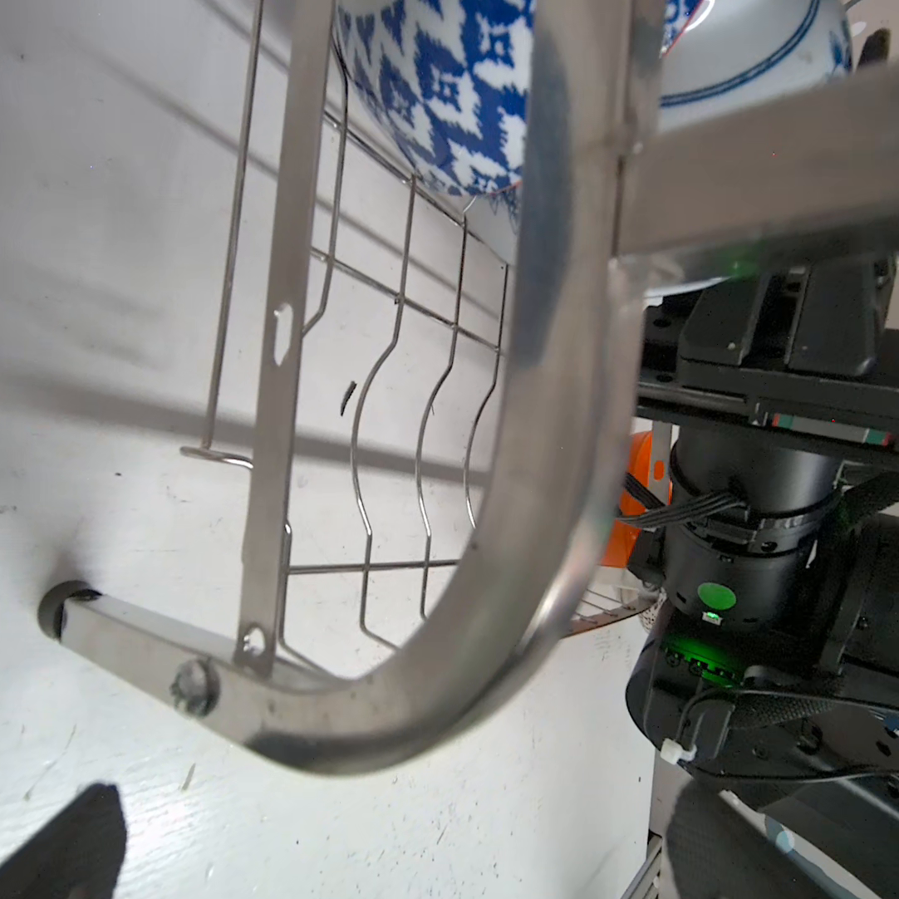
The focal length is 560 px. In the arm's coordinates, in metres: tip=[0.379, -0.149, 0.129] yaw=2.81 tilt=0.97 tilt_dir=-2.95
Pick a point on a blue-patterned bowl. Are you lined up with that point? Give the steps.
Blue-patterned bowl: pixel (436, 85)
Going straight down, the gripper lands at: (82, 662)
Gap right in the picture: about 0.042 m
Gap up in the picture: about 0.138 m
Picture right, in the arm's axes = (cos(yaw), sin(yaw)) = (cos(2.81), sin(2.81)) = (-0.946, 0.326)
Picture up, in the arm's axes = (-sin(yaw), cos(yaw)) = (-0.326, -0.946)
Move = gap right * picture right + gap up * picture up = 0.042 * (-0.946, 0.326) + 0.138 * (-0.326, -0.946) = (-0.085, -0.117) m
Target = tip + move = (0.379, -0.149) + (-0.085, -0.117) = (0.294, -0.266) m
Distance to move = sqrt((-0.085)^2 + (-0.117)^2) = 0.145 m
Lined up (within 0.02 m)? 0.145 >= 0.02, so no
